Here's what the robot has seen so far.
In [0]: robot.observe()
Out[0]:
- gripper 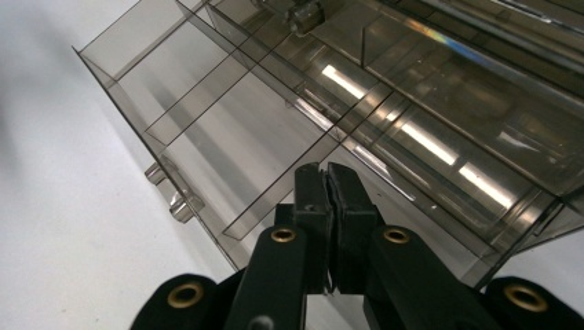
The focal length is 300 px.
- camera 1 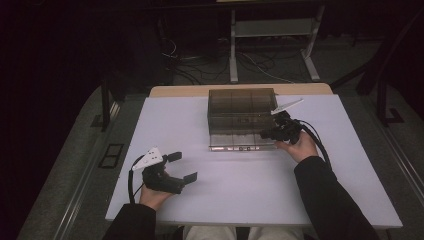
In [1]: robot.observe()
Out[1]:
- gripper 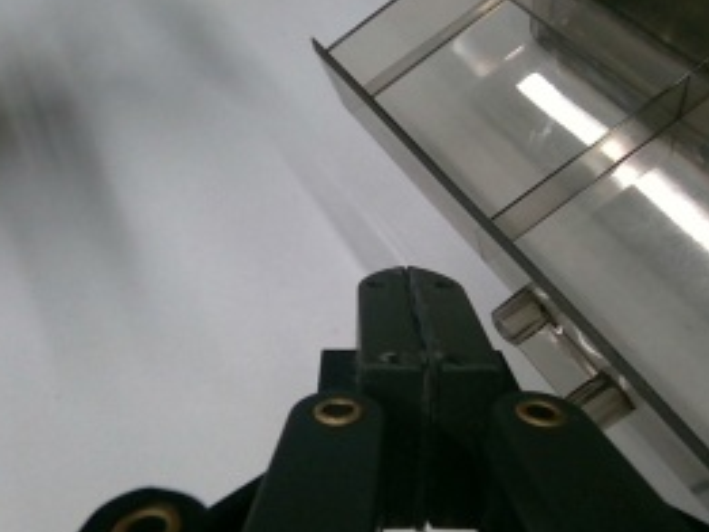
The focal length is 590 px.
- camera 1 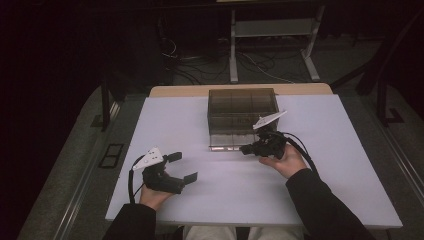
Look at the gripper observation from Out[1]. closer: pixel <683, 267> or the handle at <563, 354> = handle at <563, 354>
